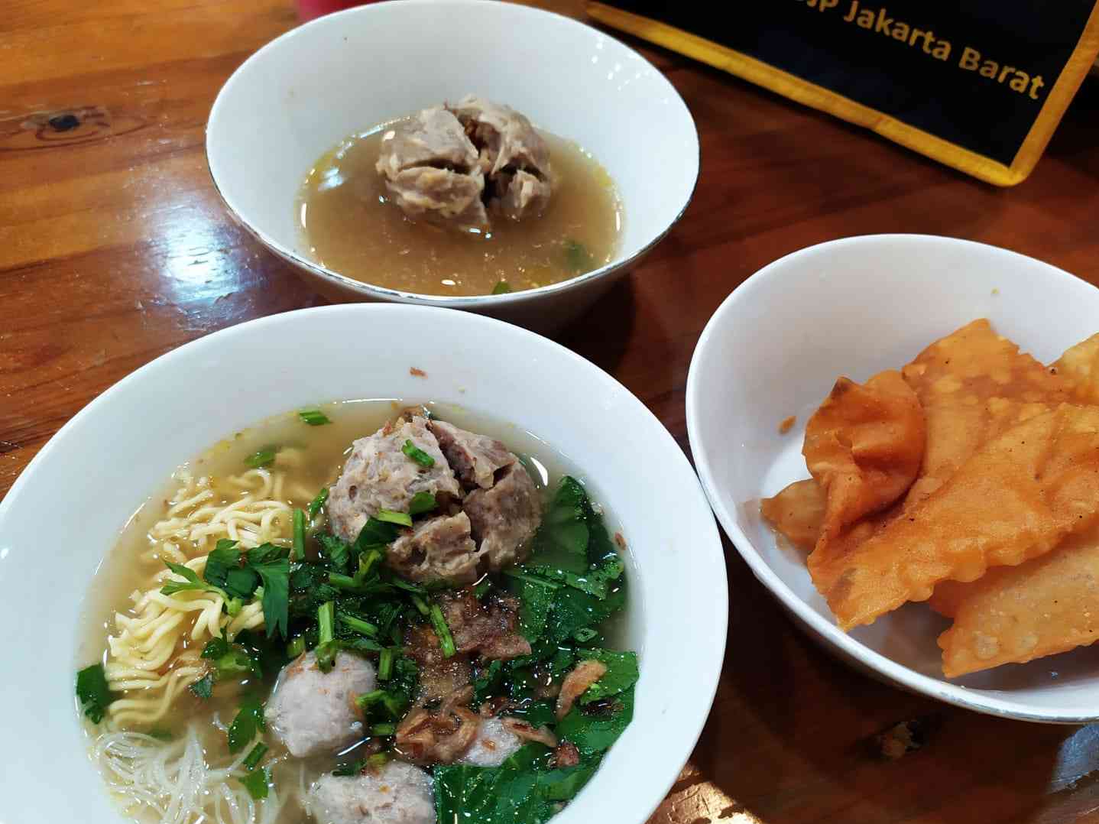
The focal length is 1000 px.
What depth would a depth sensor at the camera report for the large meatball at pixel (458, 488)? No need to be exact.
11 inches
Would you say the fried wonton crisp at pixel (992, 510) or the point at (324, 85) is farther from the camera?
the point at (324, 85)
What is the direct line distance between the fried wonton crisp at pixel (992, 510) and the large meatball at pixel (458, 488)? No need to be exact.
6 inches
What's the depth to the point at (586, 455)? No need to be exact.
11 inches
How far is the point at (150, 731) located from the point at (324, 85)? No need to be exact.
10 inches
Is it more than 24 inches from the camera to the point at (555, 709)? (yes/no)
no
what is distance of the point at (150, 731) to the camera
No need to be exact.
10 inches
